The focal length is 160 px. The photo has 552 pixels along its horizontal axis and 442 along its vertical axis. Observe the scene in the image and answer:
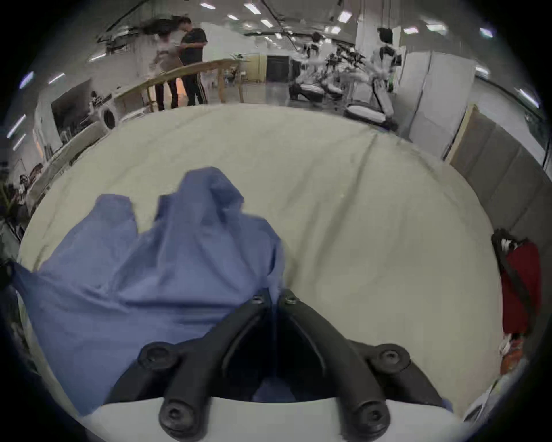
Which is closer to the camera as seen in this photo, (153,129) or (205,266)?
(205,266)

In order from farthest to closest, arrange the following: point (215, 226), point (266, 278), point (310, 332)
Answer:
point (215, 226)
point (266, 278)
point (310, 332)

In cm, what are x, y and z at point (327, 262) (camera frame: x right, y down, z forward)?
(5.3, 4.2, 16.0)

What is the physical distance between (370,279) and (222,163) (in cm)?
27.7

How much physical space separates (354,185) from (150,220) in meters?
0.308

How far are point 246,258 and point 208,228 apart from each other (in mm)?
65

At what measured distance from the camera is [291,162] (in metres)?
0.271

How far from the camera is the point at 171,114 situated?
53.3 centimetres

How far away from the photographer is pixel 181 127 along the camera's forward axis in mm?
396

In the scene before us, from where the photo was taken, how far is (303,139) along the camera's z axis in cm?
34.4

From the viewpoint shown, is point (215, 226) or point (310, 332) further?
point (215, 226)

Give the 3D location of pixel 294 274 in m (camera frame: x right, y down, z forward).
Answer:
(0.017, 0.051, 0.151)

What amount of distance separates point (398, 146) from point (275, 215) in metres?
0.548

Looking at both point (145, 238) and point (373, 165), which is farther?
point (373, 165)

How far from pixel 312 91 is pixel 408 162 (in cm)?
304.8

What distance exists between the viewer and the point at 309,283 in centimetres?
14.6

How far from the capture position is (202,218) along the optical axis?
0.203 meters

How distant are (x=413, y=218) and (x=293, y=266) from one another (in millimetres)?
224

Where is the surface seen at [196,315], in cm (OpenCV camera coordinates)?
(-8.9, 10.6, 15.0)

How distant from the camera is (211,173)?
24.2cm

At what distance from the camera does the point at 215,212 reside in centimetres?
21.6

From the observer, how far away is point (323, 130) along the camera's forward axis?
0.404m

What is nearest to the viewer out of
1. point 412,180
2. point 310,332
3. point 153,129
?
point 310,332
